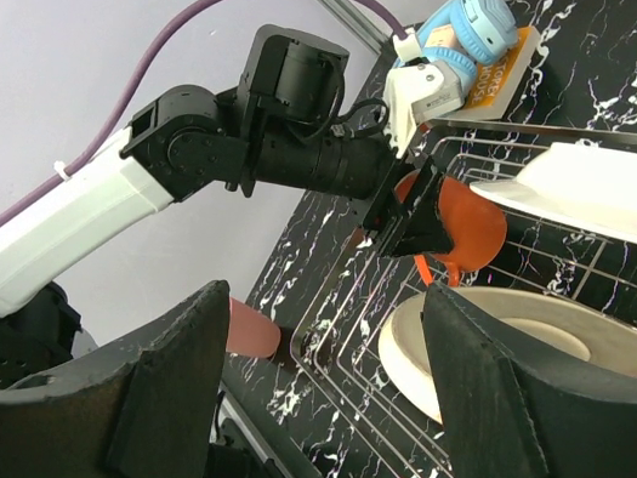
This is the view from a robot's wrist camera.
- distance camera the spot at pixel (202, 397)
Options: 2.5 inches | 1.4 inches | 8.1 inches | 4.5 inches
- 4.5 inches
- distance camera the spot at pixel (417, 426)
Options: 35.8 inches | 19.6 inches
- 19.6 inches
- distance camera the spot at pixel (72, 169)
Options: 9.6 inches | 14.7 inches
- 14.7 inches
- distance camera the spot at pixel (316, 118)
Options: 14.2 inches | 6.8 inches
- 14.2 inches
